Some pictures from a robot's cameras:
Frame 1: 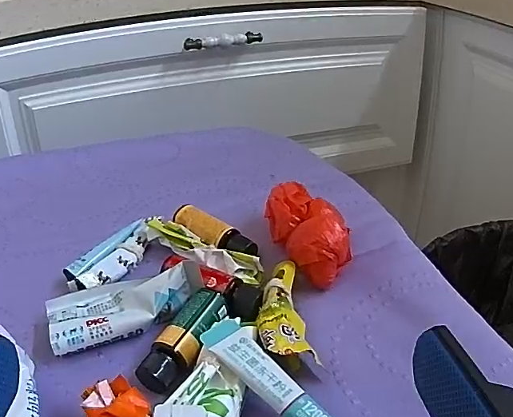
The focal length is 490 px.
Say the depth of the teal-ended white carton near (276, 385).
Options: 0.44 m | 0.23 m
0.23 m
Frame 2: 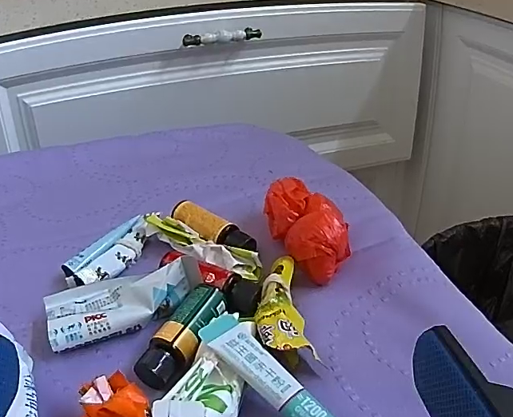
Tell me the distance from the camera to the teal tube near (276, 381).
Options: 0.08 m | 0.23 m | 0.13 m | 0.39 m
0.23 m
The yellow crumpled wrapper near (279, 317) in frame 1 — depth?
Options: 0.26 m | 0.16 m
0.26 m
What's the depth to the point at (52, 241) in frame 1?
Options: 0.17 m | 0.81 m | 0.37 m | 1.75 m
0.37 m
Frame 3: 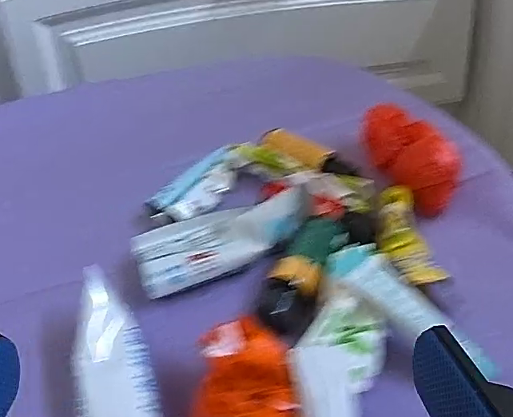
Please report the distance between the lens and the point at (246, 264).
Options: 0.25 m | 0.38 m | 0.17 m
0.25 m
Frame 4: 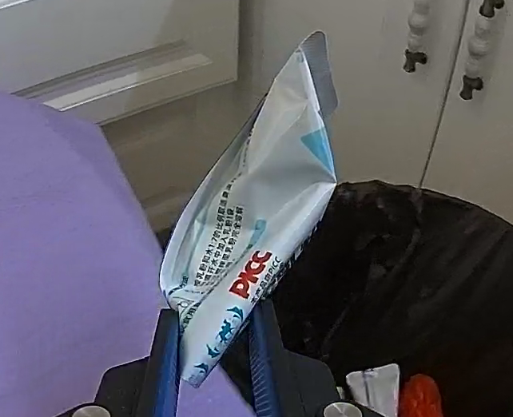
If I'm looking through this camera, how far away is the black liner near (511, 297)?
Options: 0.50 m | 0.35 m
0.35 m
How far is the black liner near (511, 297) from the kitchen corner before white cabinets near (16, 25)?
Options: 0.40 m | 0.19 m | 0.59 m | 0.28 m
0.59 m
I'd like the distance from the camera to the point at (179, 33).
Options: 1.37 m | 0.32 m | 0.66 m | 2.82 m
0.66 m
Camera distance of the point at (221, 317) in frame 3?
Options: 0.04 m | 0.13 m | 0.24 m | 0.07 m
0.24 m
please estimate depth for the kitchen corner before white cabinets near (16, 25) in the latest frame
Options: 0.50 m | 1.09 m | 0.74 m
0.50 m
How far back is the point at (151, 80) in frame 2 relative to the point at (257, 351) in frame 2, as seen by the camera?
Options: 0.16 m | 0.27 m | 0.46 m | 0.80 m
0.46 m
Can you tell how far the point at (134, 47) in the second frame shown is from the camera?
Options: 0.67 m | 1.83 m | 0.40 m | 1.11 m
0.67 m
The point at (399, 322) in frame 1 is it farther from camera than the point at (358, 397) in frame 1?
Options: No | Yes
Yes
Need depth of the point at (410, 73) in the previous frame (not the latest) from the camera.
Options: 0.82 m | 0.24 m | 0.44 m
0.82 m
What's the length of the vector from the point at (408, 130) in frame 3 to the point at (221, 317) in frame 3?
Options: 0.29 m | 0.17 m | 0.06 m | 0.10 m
0.17 m
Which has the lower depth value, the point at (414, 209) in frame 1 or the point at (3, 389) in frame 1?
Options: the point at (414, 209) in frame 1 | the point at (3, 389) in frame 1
the point at (3, 389) in frame 1
